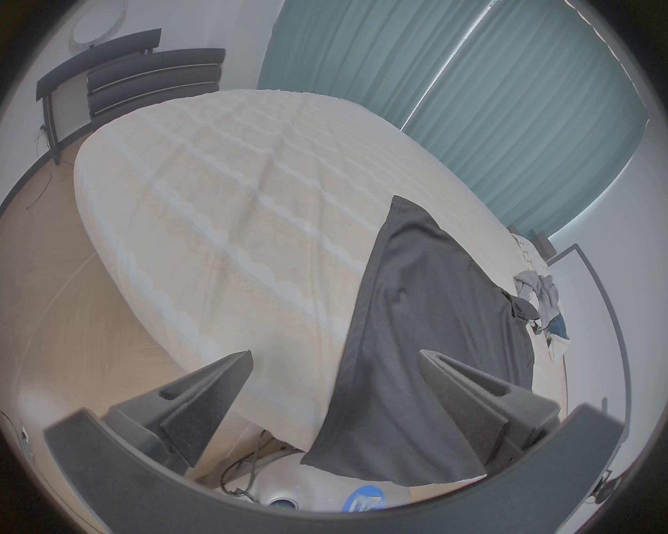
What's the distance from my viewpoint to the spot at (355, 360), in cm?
about 14.2 cm
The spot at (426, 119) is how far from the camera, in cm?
about 107.9 cm
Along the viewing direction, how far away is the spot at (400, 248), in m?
about 0.245 m
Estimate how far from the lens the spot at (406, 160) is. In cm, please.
about 55.0 cm
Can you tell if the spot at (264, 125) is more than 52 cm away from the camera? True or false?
false
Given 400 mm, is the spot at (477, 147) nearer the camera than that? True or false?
false
